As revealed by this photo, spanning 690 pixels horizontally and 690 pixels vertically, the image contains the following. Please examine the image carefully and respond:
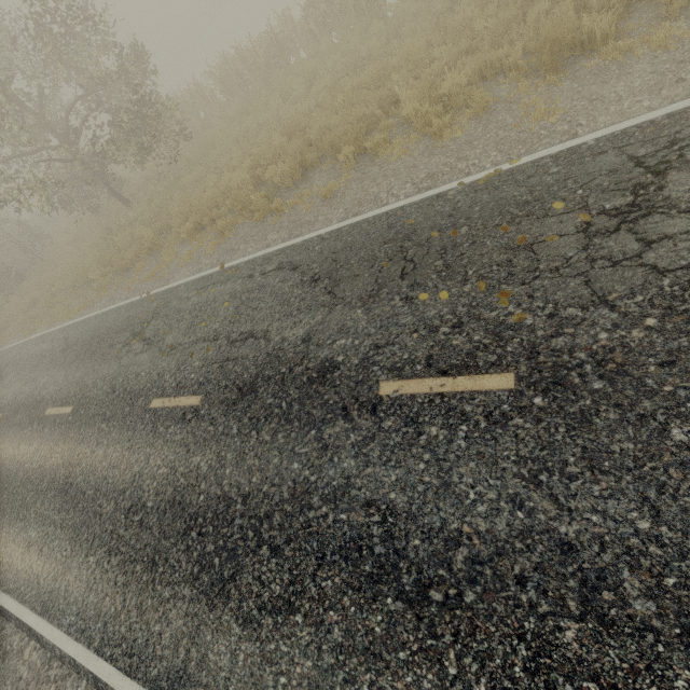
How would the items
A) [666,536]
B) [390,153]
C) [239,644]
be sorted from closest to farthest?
[666,536], [239,644], [390,153]

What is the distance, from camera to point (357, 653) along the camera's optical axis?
10.1 feet

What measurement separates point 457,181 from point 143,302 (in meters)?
8.91

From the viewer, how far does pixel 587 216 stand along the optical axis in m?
4.02

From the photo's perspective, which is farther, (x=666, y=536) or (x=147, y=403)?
(x=147, y=403)

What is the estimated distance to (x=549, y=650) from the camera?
2473 mm

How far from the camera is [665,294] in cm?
319

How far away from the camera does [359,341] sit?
483 cm

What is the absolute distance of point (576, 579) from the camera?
2.57 meters

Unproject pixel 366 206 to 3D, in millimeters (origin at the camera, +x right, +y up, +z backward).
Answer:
(419, 2762, -6879)

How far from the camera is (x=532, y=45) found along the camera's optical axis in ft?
19.0

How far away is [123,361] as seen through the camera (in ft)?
27.7

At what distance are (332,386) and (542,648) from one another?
3146 mm

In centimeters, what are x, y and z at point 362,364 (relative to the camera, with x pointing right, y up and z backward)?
(24, -26, -458)

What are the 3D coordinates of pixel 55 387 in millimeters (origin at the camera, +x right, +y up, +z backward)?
(-8299, -1221, -9891)

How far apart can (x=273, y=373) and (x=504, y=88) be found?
684 cm

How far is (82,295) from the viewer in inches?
562

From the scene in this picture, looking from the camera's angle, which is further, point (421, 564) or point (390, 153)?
point (390, 153)

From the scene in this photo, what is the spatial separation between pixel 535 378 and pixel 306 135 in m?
9.96

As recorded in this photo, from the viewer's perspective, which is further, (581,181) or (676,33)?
(676,33)

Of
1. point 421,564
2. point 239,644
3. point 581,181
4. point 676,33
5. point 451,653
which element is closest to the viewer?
point 451,653

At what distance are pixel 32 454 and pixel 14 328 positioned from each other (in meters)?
13.6

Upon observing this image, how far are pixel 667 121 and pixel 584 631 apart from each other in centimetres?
554
